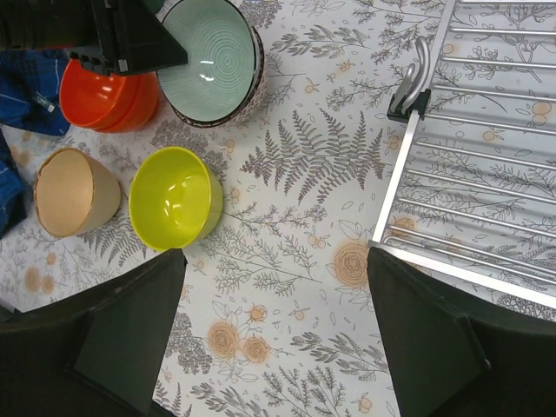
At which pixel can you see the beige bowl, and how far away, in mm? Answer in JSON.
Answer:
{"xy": [74, 191], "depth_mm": 438}

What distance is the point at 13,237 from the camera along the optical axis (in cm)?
55.8

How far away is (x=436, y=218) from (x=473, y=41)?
16.1cm

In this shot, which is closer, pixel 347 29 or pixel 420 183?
pixel 420 183

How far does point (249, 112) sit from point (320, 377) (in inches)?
10.81

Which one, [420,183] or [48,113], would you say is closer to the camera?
[420,183]

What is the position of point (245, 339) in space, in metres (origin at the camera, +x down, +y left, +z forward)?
(0.137, 0.036, 0.368)

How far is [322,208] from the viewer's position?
34.4 cm

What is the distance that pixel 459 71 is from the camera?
0.304 metres

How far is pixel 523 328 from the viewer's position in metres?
0.064

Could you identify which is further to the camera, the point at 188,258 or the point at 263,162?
the point at 188,258

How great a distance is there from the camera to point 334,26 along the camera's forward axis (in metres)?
0.357

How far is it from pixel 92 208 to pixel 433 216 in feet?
1.201

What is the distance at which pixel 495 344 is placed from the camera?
6.2 cm

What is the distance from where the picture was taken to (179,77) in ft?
1.165

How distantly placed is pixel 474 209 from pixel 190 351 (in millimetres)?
333

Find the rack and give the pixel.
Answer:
[388, 187]

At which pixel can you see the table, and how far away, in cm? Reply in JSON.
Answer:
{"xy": [295, 174], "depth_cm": 36.0}

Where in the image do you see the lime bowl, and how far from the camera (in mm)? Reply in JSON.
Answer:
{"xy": [174, 208], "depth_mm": 412}

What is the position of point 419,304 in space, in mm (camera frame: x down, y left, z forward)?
(26, -40, 95)

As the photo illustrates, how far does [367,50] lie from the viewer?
339 mm
